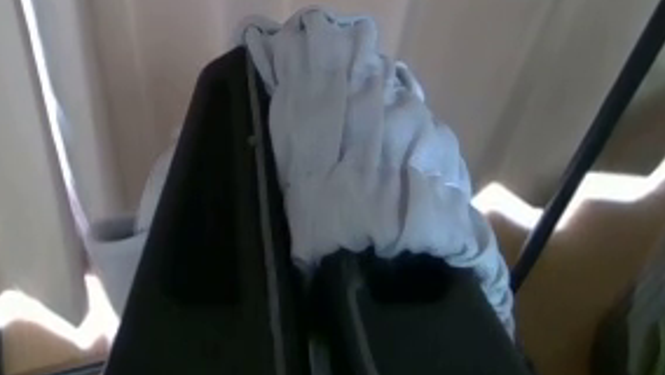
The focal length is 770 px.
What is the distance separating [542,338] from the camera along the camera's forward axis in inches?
49.81

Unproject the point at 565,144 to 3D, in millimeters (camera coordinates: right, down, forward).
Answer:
(345, -70, 1219)

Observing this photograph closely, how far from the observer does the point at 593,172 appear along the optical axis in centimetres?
135.6

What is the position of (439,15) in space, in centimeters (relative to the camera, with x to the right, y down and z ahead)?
(12.1, -20.1, 90.1)

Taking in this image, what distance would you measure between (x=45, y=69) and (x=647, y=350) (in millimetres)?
668

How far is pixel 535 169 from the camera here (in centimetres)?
127.1

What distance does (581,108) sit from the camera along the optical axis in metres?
1.156

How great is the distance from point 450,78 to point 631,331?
453 millimetres

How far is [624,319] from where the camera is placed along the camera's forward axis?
1202 mm

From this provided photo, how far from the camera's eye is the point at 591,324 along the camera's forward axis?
1290 millimetres

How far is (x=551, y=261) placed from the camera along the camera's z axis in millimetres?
1348

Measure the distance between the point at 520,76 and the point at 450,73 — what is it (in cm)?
10.9

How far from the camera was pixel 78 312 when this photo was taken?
1.123 metres

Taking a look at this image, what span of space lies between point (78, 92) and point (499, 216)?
2.654 ft

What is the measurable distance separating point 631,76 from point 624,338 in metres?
0.508

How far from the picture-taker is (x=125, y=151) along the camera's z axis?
0.905m

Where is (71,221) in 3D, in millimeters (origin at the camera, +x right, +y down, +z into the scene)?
(-329, 43, 946)

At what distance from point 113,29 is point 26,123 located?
14.0 centimetres
